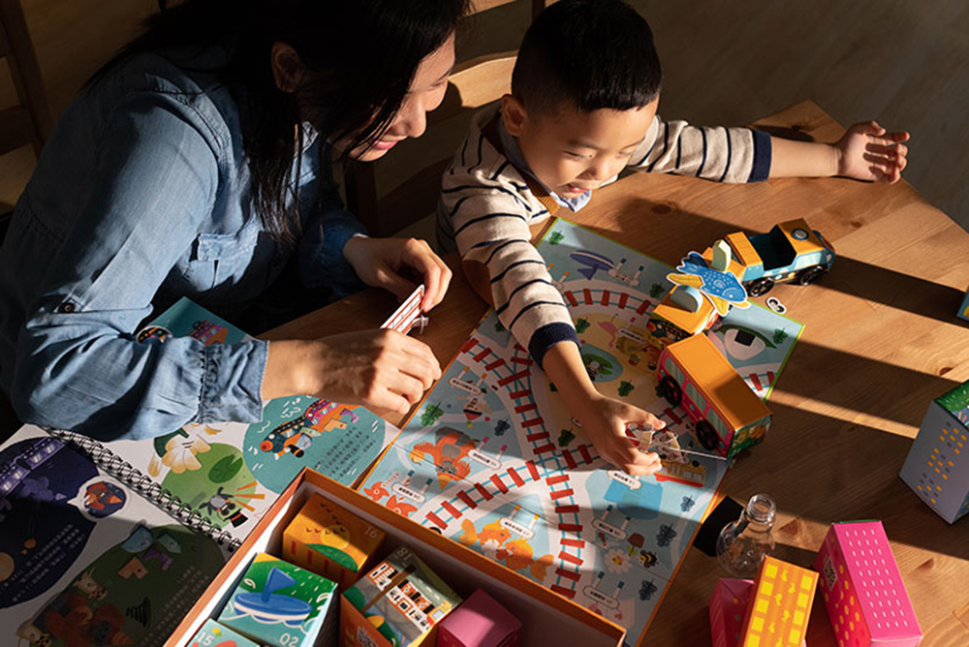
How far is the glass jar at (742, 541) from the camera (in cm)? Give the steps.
Edge pixels: (774, 501), (724, 571)
Actual size ~ 9.4 cm
Size in the image = sqrt((774 - 724)**2 + (571 - 501)**2) = 86 px
Focal length ~ 880 px
Depth = focal length * actual size / size in the image = 880 * 9.4 / 86 = 96.2 cm
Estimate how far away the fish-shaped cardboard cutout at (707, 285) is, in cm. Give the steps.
Edge pixels: (681, 263), (746, 306)
Actual size ~ 10.5 cm
Size in the image = sqrt((746 - 681)**2 + (306 - 263)**2) = 78 px
Depth = focal length * actual size / size in the image = 880 * 10.5 / 78 = 118.5 cm
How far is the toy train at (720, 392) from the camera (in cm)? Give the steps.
Edge pixels: (797, 218), (705, 449)
Actual size ~ 31.7 cm
Size in the image = sqrt((797 - 705)**2 + (449 - 218)**2) = 249 px
Depth = focal length * actual size / size in the image = 880 * 31.7 / 249 = 112.0 cm
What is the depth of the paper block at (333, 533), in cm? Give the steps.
Edge pixels: (291, 521), (367, 562)
Actual size ~ 7.9 cm
Size in the image = sqrt((367 - 291)**2 + (562 - 521)**2) = 86 px
Depth = focal length * actual size / size in the image = 880 * 7.9 / 86 = 80.8 cm
